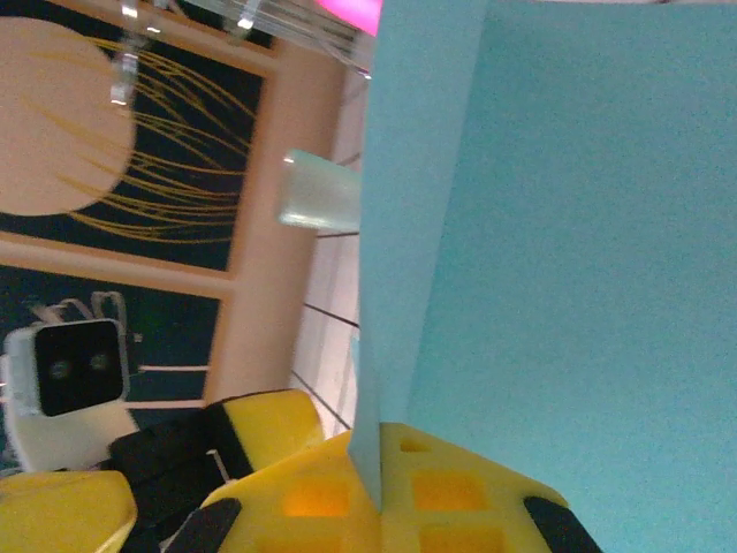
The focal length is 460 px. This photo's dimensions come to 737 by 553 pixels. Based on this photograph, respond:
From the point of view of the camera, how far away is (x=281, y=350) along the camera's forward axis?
0.716 metres

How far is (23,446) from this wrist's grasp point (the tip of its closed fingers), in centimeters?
20.3

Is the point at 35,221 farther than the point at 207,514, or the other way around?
the point at 35,221

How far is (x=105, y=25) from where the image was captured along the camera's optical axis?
0.612 meters

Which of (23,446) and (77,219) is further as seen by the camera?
(77,219)

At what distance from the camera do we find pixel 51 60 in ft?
1.941

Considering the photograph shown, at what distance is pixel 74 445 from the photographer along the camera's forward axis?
215 millimetres

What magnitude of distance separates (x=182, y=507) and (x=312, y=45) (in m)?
0.669

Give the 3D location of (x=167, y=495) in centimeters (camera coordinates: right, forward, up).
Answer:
(-9.8, 22.0, -10.4)

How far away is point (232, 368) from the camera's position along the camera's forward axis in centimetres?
69.3

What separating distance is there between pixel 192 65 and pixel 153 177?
175 mm

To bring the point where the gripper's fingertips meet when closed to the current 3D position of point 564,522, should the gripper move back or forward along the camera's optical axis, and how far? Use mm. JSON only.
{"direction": "back", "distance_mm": 36}

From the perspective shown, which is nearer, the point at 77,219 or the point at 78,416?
the point at 78,416

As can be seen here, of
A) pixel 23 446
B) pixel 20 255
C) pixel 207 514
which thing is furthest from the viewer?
pixel 20 255

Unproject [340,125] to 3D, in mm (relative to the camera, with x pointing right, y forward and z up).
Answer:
(-41, 663, 228)

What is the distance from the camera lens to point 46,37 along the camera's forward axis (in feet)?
1.929

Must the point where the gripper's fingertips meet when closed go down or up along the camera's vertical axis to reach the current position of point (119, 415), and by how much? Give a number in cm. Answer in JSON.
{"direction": "down", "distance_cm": 3.7}

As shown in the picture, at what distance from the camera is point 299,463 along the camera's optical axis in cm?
7.4

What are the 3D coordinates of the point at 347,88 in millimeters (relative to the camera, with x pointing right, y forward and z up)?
(-31, 665, 283)

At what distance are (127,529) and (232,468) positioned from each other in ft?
0.385

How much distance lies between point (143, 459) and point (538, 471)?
0.182 m

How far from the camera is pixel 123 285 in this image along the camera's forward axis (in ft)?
2.082

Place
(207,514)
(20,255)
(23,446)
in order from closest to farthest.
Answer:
(207,514)
(23,446)
(20,255)

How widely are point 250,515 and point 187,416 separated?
212 mm

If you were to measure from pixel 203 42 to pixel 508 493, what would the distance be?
2.463 ft

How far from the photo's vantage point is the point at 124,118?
0.626 meters

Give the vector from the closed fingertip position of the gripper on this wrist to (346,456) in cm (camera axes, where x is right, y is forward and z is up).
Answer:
(-0.6, -1.8, 0.5)
